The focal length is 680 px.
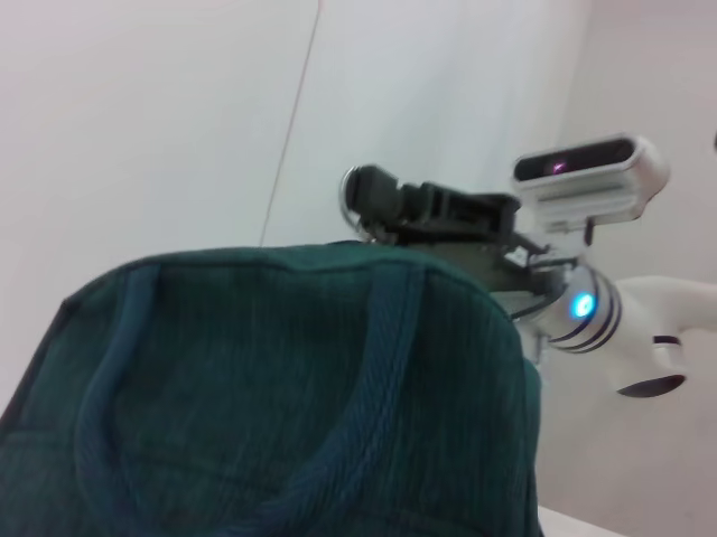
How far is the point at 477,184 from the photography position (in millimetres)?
1225

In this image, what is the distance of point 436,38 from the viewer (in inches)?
37.85

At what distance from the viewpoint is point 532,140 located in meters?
1.456

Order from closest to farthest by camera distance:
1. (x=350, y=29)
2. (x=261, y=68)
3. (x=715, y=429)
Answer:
(x=261, y=68) < (x=350, y=29) < (x=715, y=429)

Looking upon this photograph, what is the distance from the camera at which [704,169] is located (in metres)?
1.498

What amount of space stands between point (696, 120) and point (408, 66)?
922mm

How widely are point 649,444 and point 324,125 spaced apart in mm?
1094

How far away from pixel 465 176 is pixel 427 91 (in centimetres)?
23.5

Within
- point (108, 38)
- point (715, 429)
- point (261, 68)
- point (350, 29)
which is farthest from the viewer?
point (715, 429)

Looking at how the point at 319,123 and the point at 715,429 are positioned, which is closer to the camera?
the point at 319,123

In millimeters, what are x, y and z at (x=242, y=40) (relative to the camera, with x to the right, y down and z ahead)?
(-100, -212, 630)

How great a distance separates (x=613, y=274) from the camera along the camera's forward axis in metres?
1.538

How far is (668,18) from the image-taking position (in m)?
1.584

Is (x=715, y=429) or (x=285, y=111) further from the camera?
(x=715, y=429)

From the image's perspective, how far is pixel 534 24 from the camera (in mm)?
1305

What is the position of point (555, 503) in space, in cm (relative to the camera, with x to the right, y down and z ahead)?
(44.7, 51.2, 151.2)

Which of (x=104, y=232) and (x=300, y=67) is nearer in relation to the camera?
(x=104, y=232)

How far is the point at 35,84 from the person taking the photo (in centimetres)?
46.6

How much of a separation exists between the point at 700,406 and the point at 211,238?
1.206m

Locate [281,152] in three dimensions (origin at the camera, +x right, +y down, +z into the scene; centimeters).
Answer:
(-7.3, -12.5, 71.3)

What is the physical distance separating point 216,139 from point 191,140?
0.104 feet

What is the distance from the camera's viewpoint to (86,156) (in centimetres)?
51.3

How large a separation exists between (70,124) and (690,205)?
1374mm
